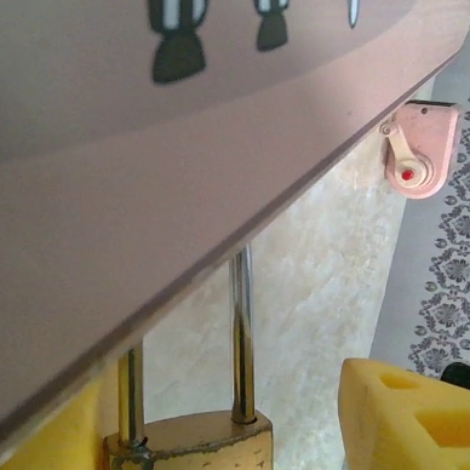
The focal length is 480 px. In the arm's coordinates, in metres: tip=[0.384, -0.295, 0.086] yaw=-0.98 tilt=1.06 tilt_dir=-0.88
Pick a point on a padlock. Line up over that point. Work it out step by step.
Padlock: pixel (206, 451)
Where the gripper would land: (3, 288)
Error right in the picture: about -0.014 m, after correcting for the viewing angle (in raw pixels, the point is right of the landing spot)
Error up in the picture: about -0.004 m
Picture right, in the arm's axes = (cos(yaw), sin(yaw)) = (cos(-0.98), sin(-0.98)) = (0.557, -0.830)
Picture up, in the arm's axes = (-sin(yaw), cos(yaw)) = (0.830, 0.557)
Move = error right * picture right + error up * picture up = -0.014 * (0.557, -0.830) + (-0.004) * (0.830, 0.557) = (-0.011, 0.009) m
New position = tip + move = (0.384, -0.295) + (-0.011, 0.009) = (0.373, -0.286) m
Length of the move = sqrt((-0.011)^2 + 0.009^2) = 0.014 m
Lined up before the move (within 0.02 m)? 0.014 < 0.02, so yes
